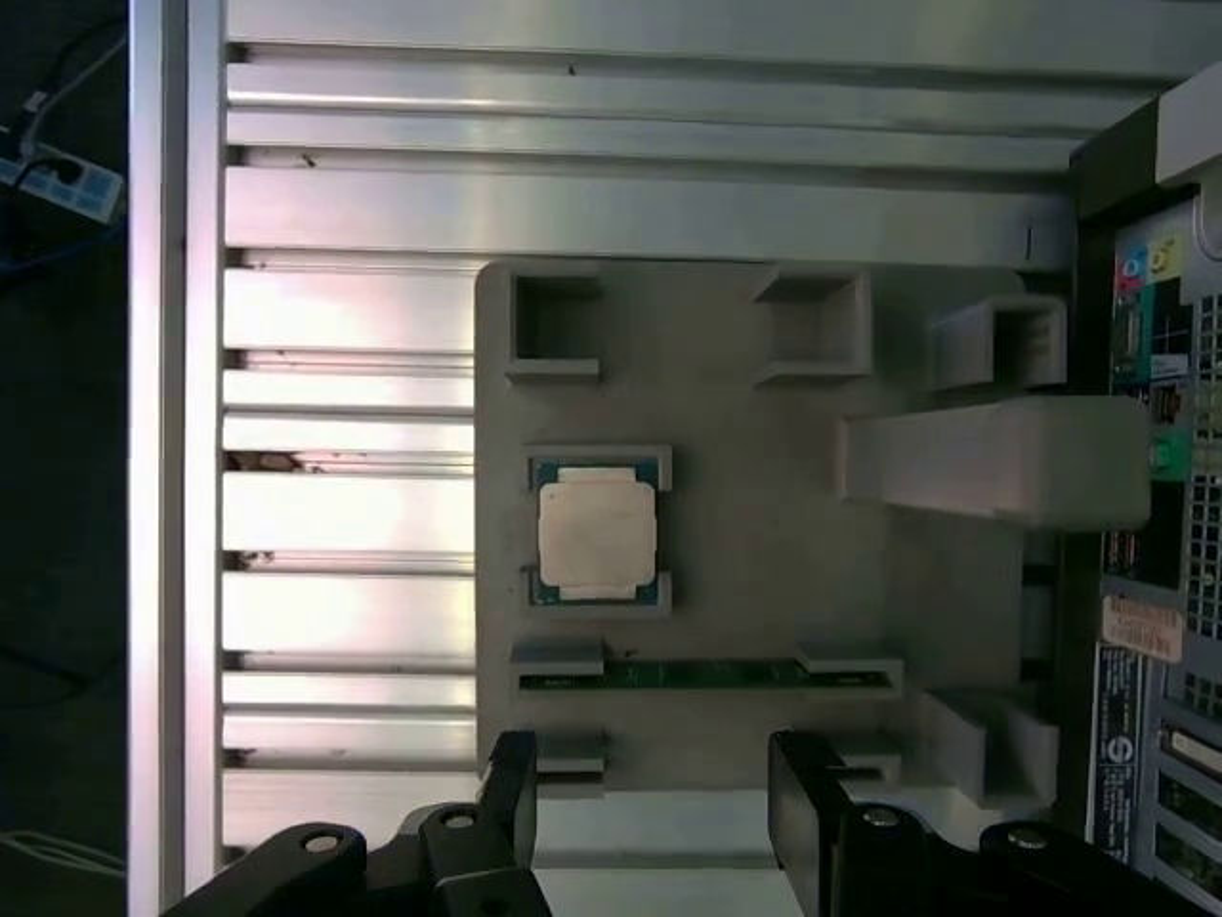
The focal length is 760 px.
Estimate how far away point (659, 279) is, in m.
0.292
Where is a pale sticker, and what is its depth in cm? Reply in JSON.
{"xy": [1142, 629], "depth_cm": 26.7}
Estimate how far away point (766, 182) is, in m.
0.300
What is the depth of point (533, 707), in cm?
29.5
